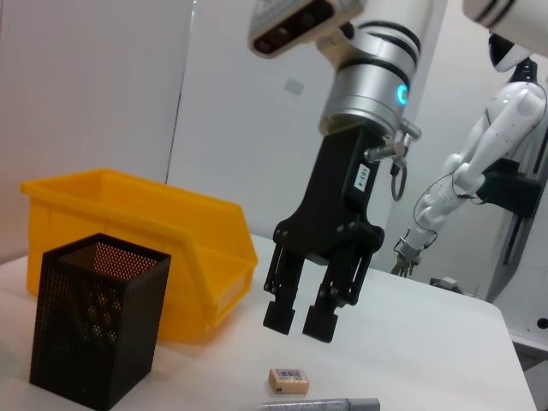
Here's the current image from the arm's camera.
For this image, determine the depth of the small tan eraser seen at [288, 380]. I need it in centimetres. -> 46.9 cm.
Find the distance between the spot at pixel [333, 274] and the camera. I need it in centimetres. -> 37.8 cm.
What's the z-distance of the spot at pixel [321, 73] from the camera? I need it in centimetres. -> 85.5 cm.
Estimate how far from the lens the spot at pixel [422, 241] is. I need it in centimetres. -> 205.0 cm.
